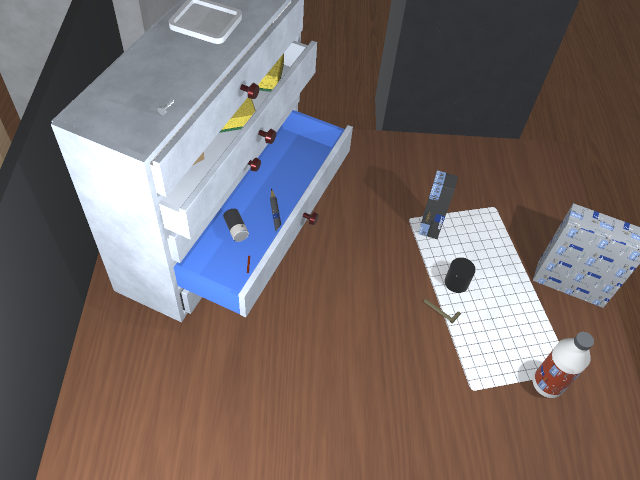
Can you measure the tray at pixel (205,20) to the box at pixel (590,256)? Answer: 2.8 feet
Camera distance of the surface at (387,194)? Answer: 5.0 feet
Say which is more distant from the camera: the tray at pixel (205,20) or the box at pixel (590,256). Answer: The box
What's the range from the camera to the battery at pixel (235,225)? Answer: 4.2 feet
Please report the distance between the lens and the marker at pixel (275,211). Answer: 4.3 feet
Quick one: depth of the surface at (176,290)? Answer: 4.0 feet
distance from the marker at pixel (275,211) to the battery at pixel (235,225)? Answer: 0.3 feet
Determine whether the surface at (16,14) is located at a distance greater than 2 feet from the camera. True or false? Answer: True
